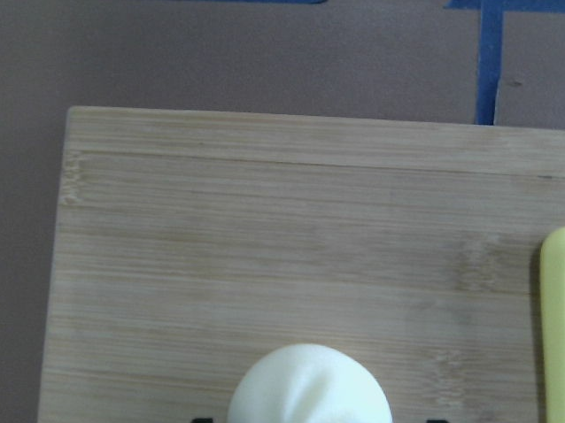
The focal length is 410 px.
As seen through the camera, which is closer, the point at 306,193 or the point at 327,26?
the point at 306,193

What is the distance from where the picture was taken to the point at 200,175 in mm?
164

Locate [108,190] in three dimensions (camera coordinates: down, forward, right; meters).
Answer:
(-0.008, 0.165, -0.070)

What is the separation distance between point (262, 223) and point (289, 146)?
32 mm

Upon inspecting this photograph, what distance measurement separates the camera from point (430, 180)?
15.9 cm

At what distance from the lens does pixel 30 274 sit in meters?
0.181

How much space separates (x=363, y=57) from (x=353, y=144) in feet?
0.149

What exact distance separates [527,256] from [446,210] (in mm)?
34

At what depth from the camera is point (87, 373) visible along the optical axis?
0.161m

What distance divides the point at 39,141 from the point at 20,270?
0.058 metres

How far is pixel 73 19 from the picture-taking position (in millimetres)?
187

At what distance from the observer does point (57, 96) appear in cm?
18.5

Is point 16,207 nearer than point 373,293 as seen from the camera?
No

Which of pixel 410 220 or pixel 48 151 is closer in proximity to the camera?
pixel 410 220

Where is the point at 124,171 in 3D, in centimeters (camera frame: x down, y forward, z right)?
(-1.6, 16.5, -6.4)

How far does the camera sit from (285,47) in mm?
182

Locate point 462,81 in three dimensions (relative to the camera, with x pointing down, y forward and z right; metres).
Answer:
(-0.056, 0.177, 0.078)

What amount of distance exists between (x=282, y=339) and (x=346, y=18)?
0.140 metres

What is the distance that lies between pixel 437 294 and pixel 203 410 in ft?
0.329

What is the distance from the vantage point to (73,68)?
0.186m

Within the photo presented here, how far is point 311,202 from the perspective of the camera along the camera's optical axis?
0.161 meters
